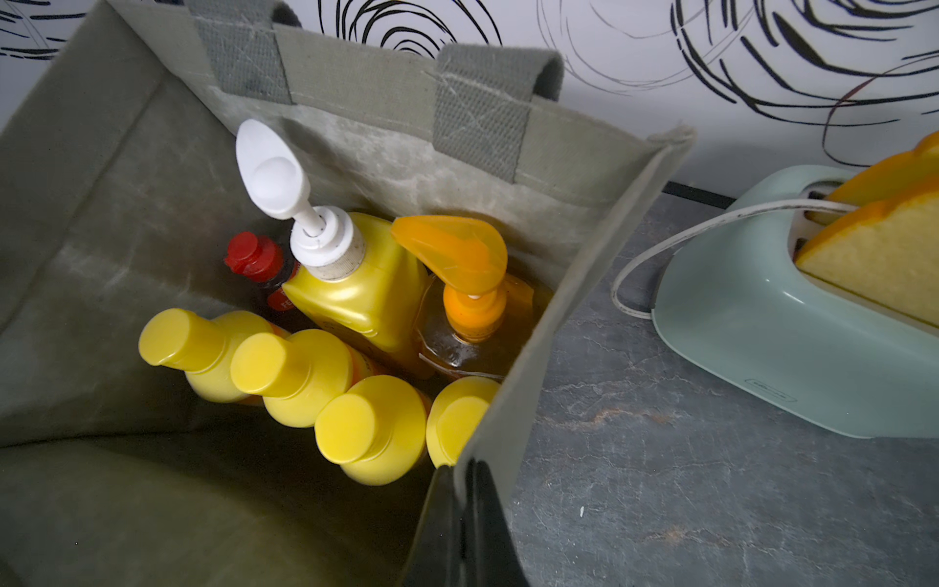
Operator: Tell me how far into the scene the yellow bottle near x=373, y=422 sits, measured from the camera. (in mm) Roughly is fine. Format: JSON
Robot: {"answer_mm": 143}
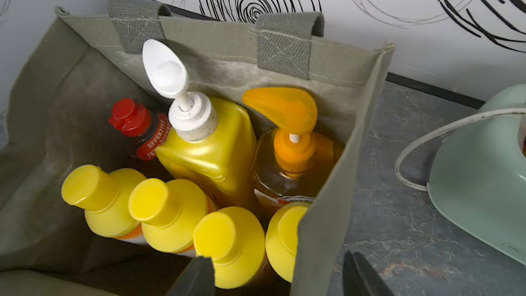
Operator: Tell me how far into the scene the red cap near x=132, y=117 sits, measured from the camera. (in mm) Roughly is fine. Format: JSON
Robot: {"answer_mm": 243}
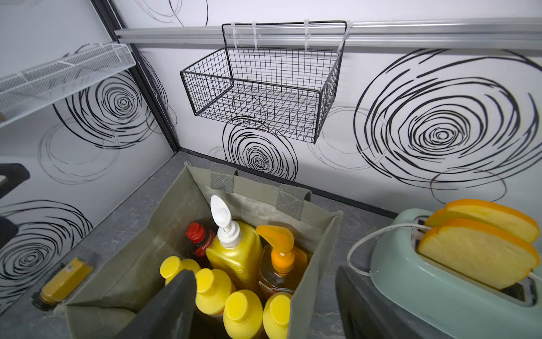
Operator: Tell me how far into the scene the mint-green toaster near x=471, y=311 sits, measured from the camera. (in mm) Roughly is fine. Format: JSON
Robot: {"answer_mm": 287}
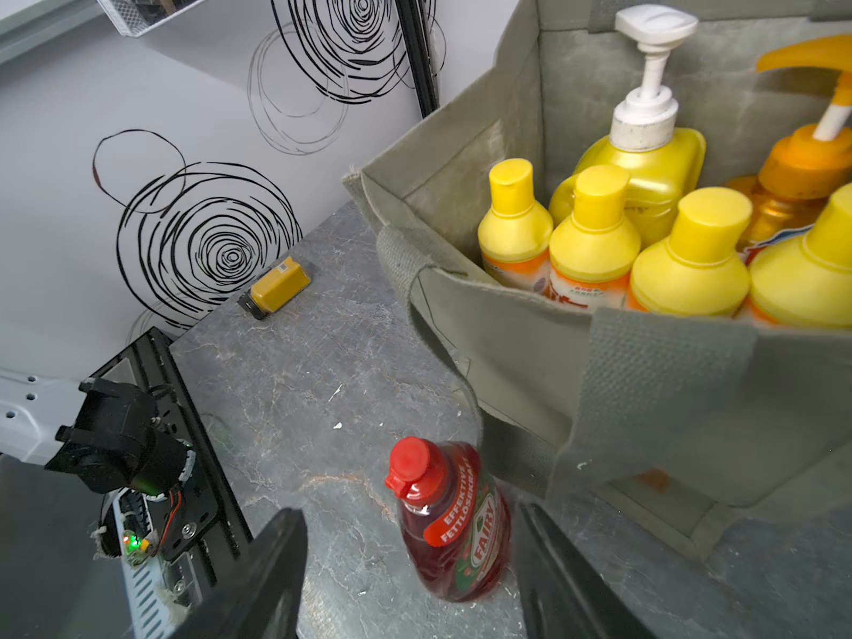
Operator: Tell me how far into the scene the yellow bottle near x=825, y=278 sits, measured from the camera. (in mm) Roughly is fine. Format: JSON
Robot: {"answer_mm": 165}
